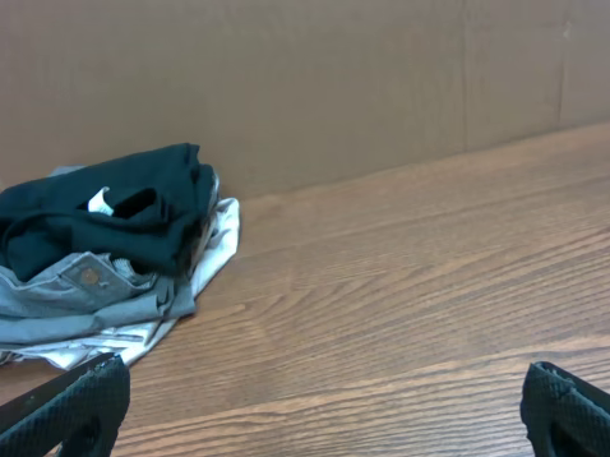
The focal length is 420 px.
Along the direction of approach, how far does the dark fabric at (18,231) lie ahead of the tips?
28.0 centimeters in the pointing direction.
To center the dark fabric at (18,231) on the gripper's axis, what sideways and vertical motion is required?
It's 29.6 centimeters left and 10.0 centimeters down.
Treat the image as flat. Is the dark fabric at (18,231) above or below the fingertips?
The dark fabric at (18,231) appears above the fingertips in the image.
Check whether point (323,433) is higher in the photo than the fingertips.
No.
